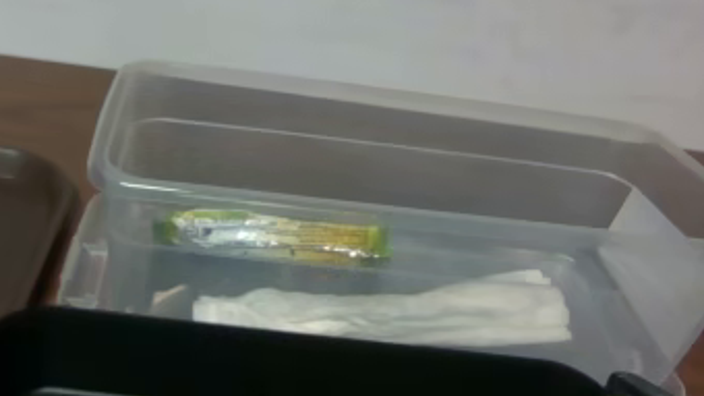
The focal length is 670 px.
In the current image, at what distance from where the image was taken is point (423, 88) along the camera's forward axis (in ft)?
2.063

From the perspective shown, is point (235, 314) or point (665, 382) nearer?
point (235, 314)

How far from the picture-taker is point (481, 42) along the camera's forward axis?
2.012 feet

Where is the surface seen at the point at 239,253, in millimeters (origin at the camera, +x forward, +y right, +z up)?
(293, -50, -25)

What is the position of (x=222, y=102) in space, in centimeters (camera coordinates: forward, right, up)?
(35.0, -6.9, 5.1)

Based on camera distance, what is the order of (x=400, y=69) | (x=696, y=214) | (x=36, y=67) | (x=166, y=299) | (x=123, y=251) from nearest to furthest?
1. (x=123, y=251)
2. (x=166, y=299)
3. (x=696, y=214)
4. (x=36, y=67)
5. (x=400, y=69)

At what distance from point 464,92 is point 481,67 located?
2.7 cm

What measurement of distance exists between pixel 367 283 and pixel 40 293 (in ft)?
0.555

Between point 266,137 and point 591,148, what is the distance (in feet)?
0.629

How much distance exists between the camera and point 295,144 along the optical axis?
1.215ft

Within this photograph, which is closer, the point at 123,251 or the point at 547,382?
the point at 123,251

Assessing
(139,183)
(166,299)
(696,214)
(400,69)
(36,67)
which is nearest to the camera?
(139,183)

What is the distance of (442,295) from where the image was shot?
14.18 inches

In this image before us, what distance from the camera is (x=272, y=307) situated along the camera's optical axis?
0.326 meters

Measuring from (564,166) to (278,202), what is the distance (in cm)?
21.9

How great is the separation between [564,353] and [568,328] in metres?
0.014

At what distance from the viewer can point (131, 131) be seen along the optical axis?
313mm

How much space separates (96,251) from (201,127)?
8.9 centimetres

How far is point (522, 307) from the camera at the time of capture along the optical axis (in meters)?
0.371

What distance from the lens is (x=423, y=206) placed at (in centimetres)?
41.3

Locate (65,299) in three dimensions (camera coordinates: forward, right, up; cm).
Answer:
(31.5, -14.1, -5.0)

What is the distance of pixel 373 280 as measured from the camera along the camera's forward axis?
354 millimetres

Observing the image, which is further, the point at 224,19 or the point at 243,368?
the point at 224,19
